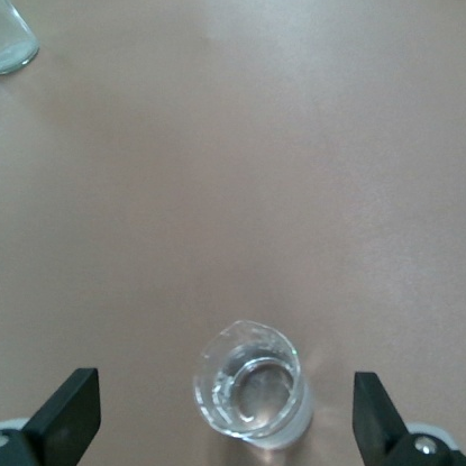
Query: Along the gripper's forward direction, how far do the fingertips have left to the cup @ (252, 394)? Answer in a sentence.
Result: Depth-wise, along the approach, the cup @ (252, 394) lies in front of the fingers by 0.071 m.
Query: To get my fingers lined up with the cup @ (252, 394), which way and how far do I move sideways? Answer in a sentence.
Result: The arm's lateral step to align the jaws with the cup @ (252, 394) is 0.008 m right.
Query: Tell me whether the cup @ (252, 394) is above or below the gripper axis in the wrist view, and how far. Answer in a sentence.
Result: Seen from the wrist camera, the cup @ (252, 394) sits off the gripper axis vertically, at 0.044 m down.
